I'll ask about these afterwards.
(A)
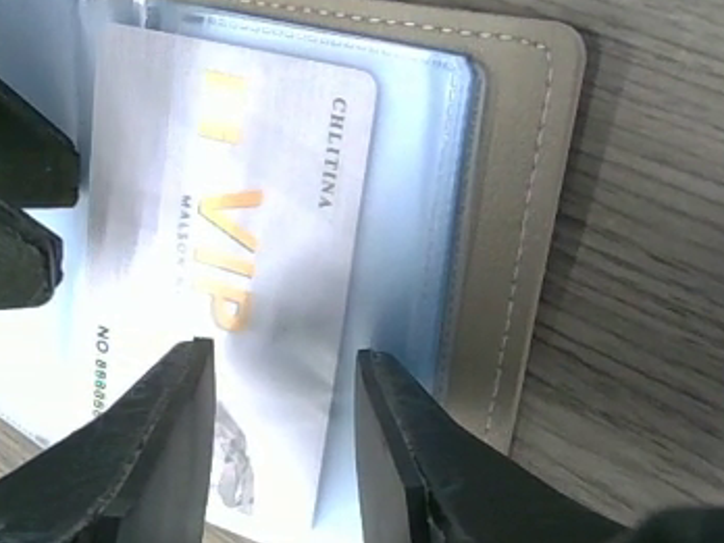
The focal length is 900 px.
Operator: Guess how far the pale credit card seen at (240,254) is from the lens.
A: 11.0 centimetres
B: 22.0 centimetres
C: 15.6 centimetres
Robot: C
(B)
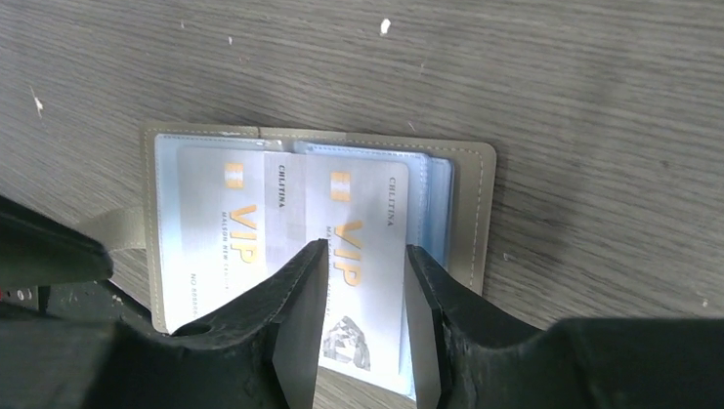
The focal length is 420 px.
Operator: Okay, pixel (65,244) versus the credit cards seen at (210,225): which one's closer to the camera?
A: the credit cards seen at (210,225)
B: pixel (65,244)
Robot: B
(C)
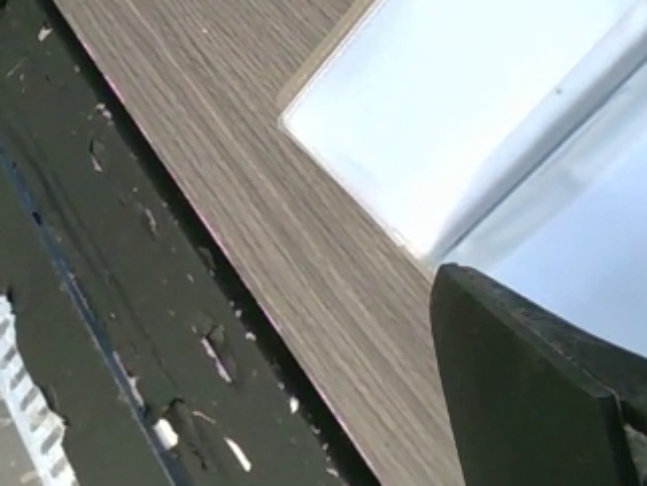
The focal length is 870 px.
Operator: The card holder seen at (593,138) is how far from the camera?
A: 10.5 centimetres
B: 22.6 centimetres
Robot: B
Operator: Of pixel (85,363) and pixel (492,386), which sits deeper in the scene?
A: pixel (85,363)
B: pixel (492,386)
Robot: A
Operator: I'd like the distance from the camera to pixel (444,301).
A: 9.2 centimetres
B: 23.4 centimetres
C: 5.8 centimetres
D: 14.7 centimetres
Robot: D
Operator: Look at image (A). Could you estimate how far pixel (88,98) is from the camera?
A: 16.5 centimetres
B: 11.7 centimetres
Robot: A
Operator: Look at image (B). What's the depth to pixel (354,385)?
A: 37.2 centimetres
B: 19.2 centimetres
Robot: B
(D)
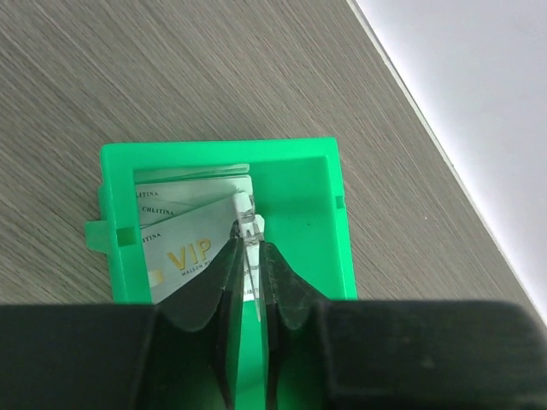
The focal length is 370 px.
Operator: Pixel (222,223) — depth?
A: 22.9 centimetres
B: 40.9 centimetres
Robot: A
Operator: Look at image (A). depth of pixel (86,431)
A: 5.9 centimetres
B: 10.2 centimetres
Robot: B
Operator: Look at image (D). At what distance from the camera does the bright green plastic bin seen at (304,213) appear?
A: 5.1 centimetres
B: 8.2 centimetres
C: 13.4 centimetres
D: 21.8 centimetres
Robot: D
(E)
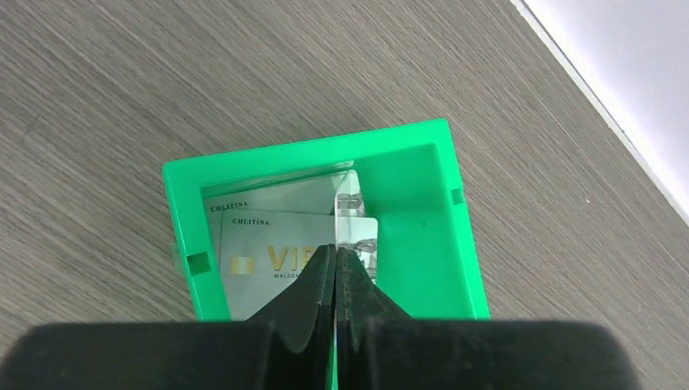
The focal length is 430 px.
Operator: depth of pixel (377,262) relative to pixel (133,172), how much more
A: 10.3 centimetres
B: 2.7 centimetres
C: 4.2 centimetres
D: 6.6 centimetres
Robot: C
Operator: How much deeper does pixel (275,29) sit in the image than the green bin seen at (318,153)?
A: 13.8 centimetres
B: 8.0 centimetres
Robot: B
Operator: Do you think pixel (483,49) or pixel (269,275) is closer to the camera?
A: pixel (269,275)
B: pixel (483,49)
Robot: A
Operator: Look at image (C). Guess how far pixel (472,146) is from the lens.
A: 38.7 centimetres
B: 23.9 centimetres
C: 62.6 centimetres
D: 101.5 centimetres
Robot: B
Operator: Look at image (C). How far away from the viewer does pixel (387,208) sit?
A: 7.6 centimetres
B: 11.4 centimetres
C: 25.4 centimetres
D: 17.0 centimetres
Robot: C
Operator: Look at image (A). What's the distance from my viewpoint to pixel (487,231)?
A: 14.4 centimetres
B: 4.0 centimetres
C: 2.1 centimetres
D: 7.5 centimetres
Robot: A
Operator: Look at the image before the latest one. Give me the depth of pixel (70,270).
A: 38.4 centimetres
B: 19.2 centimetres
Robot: B
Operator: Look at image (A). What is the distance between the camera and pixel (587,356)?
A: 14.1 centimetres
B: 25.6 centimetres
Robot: A
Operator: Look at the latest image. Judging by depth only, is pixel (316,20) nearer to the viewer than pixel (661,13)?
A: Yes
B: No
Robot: A
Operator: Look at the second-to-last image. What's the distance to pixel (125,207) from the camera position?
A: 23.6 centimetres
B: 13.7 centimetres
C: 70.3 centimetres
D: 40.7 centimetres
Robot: B
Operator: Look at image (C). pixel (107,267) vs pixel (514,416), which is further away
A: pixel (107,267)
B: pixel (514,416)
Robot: A
